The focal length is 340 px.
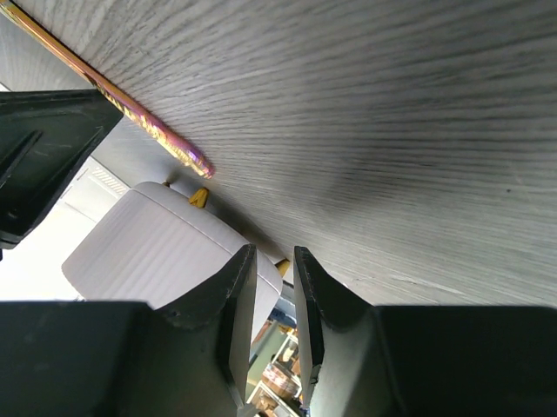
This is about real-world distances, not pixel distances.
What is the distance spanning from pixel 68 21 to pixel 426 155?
13.4 centimetres

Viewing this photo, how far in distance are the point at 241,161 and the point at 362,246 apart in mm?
61

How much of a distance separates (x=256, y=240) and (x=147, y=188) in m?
0.095

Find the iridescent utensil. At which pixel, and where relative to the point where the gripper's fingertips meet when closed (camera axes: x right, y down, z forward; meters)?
(148, 126), offset (-0.061, -0.058, 0.015)

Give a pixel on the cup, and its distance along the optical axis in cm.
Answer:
[148, 244], 21.2 cm

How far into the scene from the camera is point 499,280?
0.097 metres

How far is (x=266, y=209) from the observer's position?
18.2 cm

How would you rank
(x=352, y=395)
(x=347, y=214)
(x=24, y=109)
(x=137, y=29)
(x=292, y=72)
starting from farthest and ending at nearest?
1. (x=24, y=109)
2. (x=347, y=214)
3. (x=137, y=29)
4. (x=292, y=72)
5. (x=352, y=395)

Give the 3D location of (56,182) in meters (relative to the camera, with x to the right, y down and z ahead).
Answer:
(-0.113, -0.013, 0.171)

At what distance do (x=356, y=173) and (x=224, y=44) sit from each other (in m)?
0.047

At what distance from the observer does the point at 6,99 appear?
5.79 inches

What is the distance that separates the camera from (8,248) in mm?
165

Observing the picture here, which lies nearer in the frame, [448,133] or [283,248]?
[448,133]

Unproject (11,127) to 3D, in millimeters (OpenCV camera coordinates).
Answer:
(-117, -35, 147)

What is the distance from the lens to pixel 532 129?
0.052m

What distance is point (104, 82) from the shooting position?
0.156 meters

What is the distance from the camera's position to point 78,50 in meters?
0.146

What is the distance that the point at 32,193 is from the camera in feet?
0.556
